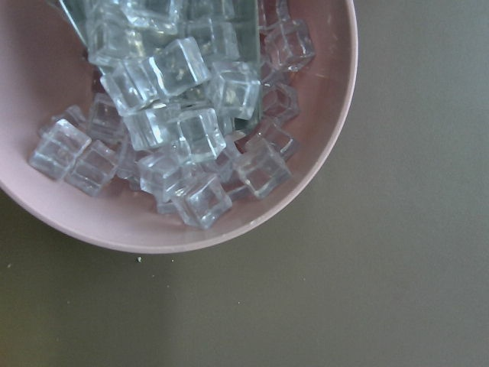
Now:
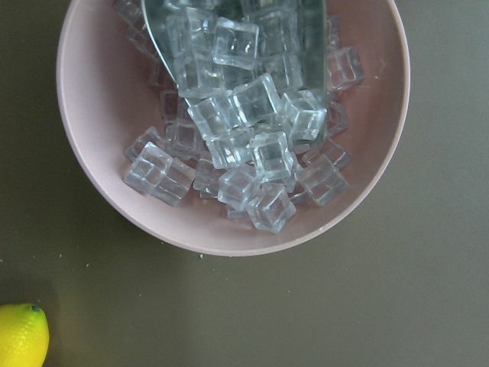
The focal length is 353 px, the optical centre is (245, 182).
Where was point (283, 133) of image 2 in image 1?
[213, 110]
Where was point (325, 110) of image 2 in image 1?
[258, 82]
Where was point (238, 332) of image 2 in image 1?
[180, 347]
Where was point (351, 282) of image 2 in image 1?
[308, 293]
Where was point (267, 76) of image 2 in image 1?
[189, 38]
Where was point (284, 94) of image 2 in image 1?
[213, 64]
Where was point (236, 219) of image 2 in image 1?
[167, 214]
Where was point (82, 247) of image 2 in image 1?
[3, 245]
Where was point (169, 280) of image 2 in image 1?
[101, 285]
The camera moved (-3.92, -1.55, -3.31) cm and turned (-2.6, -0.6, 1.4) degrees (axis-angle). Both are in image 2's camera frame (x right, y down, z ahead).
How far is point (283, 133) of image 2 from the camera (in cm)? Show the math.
Match in image 1: (213, 110)
Lens distortion: small
Without the rotation = (213, 110) rotated by (2.6, 0.6, -1.4) degrees = (214, 94)
Parallax in x = 214 - 283 = -69 px
Pixels from centre = 214 - 245 = -31 px
Depth = (focal length · move right - pixels from centre · move ahead) / parallax = (353 · (-3.92) - (-31) · (-3.31)) / (-69) = (-1383.76 - 102.61) / (-69) = -1486.37 / (-69) = 21.5 cm
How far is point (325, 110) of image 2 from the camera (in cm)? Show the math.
Match in image 1: (258, 82)
Lens distortion: small
Without the rotation = (258, 82) rotated by (2.6, 0.6, -1.4) degrees = (259, 64)
Parallax in x = 259 - 325 = -66 px
Pixels from centre = 259 - 245 = 14 px
Depth = (focal length · move right - pixels from centre · move ahead) / parallax = (353 · (-3.92) - 14 · (-3.31)) / (-66) = (-1383.76 - (-46.34)) / (-66) = -1337.42 / (-66) = 20.3 cm
